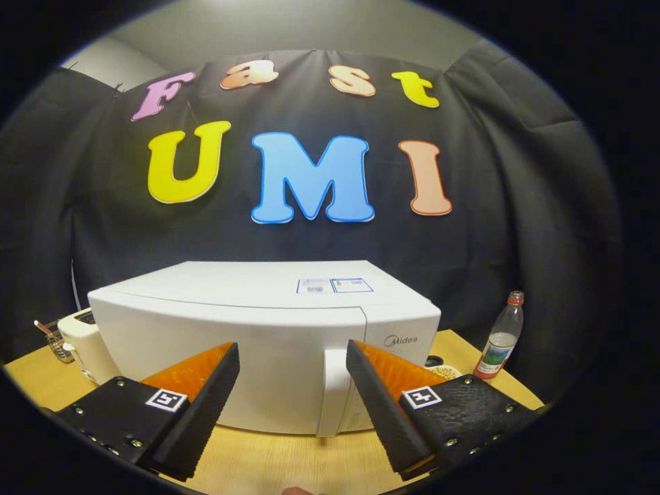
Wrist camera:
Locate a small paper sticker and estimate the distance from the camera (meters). (336, 284), 0.243 metres
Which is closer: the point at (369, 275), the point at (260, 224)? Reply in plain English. The closer one is the point at (369, 275).
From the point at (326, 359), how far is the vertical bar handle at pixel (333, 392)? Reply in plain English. Close to 0.034 metres.
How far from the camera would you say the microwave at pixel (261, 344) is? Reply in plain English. 0.148 metres or so.
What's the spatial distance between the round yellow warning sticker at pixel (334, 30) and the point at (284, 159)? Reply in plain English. I can't tell, because I don't see any round yellow warning sticker.
